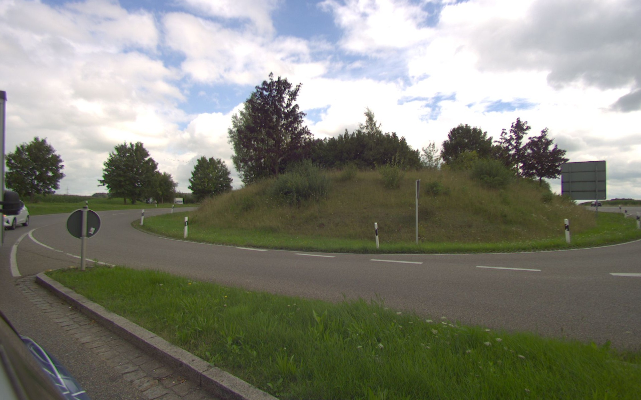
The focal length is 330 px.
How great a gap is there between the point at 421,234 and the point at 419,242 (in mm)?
2618

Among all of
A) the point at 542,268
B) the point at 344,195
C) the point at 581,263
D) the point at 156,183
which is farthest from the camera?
the point at 156,183

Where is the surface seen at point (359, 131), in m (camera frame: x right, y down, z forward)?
(4.20, -6.27, 31.98)

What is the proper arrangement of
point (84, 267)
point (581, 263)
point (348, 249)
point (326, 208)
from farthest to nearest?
1. point (326, 208)
2. point (348, 249)
3. point (581, 263)
4. point (84, 267)

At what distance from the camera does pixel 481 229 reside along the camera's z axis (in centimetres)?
1713

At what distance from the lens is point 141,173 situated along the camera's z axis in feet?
187

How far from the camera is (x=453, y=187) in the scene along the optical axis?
2184 cm

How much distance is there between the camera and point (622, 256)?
9967 mm

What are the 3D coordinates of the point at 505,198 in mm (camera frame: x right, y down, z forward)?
(11896, -37, 20874)

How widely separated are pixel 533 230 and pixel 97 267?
20047mm

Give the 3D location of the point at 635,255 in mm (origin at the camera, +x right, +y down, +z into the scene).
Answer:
(9727, 1668, 10111)

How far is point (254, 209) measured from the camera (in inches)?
859

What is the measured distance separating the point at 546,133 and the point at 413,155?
1155 centimetres

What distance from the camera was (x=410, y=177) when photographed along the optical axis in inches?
909

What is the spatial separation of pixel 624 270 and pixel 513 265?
7.15 ft

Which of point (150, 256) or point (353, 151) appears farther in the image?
point (353, 151)

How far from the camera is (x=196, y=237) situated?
1740 centimetres

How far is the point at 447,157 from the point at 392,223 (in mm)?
35209

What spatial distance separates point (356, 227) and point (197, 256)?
8.88m

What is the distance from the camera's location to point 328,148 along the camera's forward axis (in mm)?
36440

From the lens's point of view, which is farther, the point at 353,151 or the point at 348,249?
the point at 353,151

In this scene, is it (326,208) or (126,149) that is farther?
(126,149)

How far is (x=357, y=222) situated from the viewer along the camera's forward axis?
17.8 m
